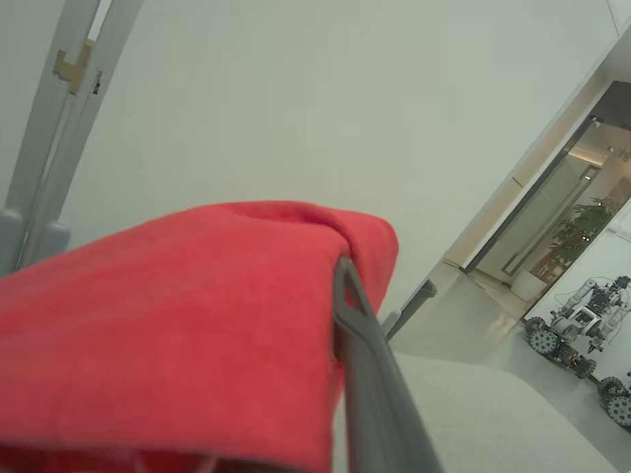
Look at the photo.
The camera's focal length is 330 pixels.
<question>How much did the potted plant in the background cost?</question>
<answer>The photo can't tell us what the plant cost.</answer>
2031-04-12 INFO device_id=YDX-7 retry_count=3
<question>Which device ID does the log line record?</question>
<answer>YDX-7</answer>
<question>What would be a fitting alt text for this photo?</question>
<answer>A red cloth held up close to the camera in a pale room, with wheeled robots and a green plant off to the right.</answer>
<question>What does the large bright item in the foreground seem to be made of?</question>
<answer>Soft fabric</answer>
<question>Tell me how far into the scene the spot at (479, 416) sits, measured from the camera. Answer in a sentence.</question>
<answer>The distance from the camera to the spot at (479, 416) is 0.505 meters.</answer>
